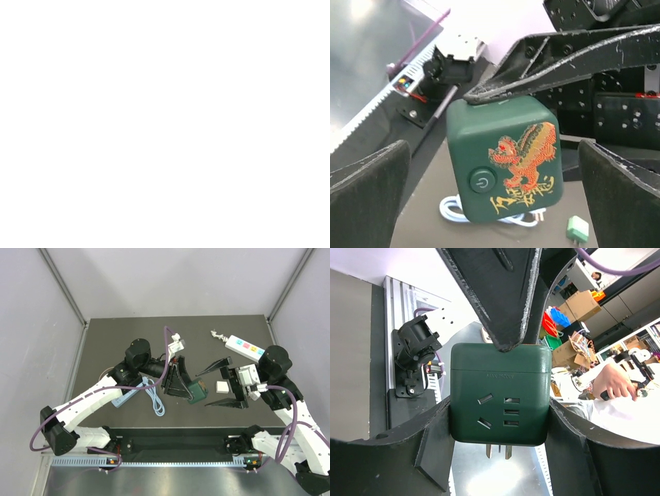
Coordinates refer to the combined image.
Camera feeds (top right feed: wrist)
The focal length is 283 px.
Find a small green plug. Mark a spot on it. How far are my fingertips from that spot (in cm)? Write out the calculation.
Where the fingertips would meet: at (494, 148), depth ≈ 14.9 cm
Small green plug: at (578, 230), depth ≈ 60.7 cm
Ahead = object depth − fingertip depth = 60.7 − 14.9 = 45.8 cm
Right of the fingertips ≈ 17.1 cm
Down from the fingertips ≈ 24.0 cm
Distance = √(ahead² + right² + down²) = √(45.8² + 17.1² + 24.0²) = 54.5 cm
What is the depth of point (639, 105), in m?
0.190
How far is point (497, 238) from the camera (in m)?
0.536
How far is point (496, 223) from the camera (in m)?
0.552
